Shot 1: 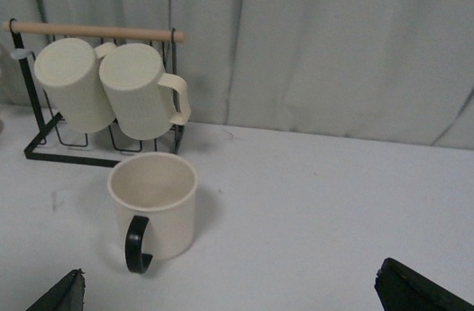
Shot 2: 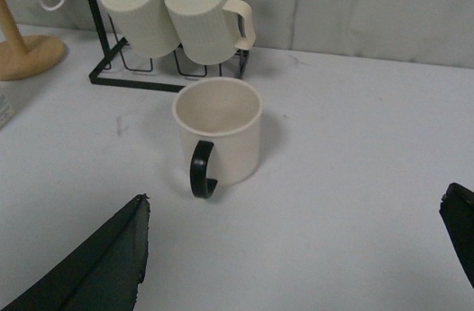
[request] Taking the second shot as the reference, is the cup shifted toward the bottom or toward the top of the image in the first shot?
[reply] toward the bottom
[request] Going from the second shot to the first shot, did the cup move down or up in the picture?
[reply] down
